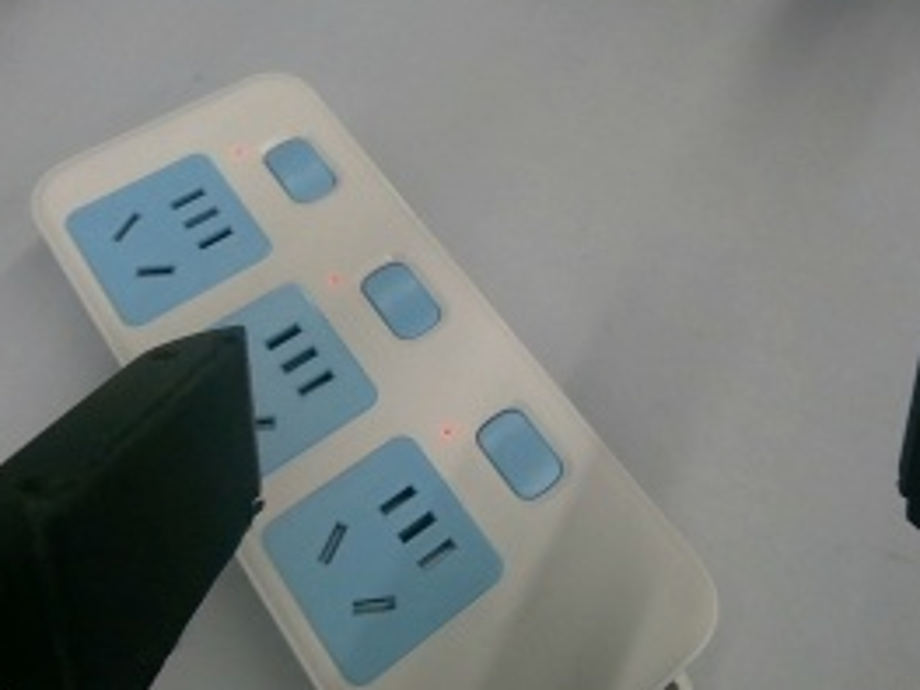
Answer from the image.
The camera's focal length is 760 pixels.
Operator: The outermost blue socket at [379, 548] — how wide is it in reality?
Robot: 3.4 cm
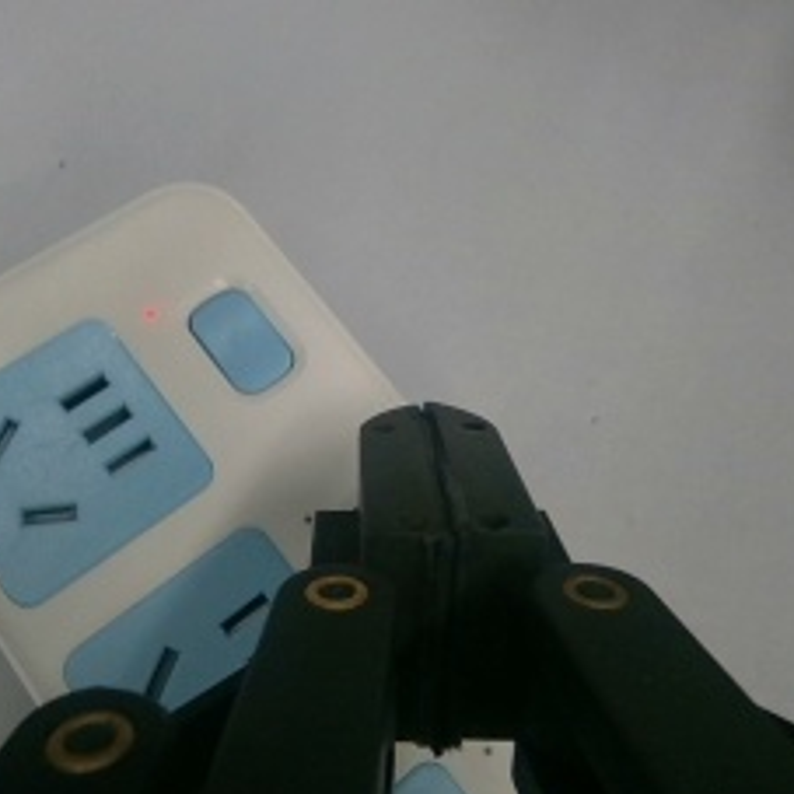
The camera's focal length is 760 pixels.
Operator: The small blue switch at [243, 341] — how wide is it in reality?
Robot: 1.1 cm
